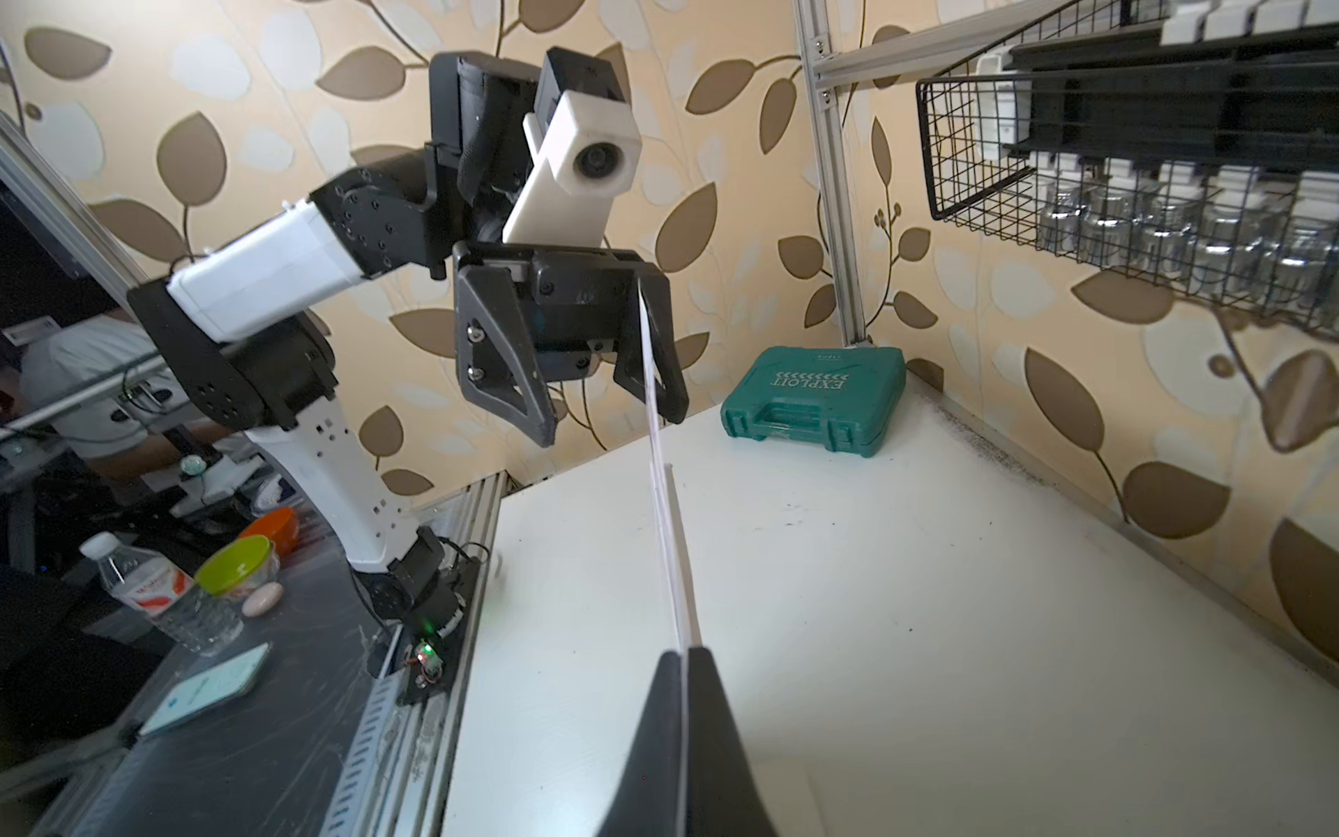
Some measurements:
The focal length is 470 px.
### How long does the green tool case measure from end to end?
23.8 cm

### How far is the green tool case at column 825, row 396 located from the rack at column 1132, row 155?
49.1 cm

